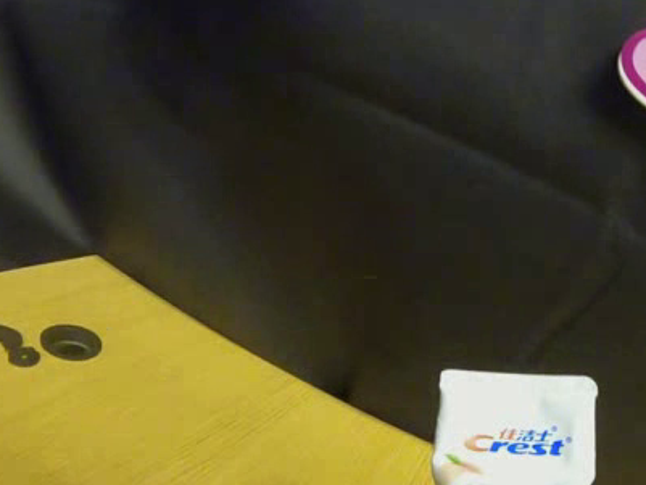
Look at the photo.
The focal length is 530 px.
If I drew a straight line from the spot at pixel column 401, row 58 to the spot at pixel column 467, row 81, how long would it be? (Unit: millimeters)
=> 42 mm
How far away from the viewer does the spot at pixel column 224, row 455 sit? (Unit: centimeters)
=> 30.2 cm
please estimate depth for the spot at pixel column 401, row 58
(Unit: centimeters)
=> 27.9 cm
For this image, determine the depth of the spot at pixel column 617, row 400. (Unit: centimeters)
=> 29.0 cm
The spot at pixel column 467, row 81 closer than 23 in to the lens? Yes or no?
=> yes
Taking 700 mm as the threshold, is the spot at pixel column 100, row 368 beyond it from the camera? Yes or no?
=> no
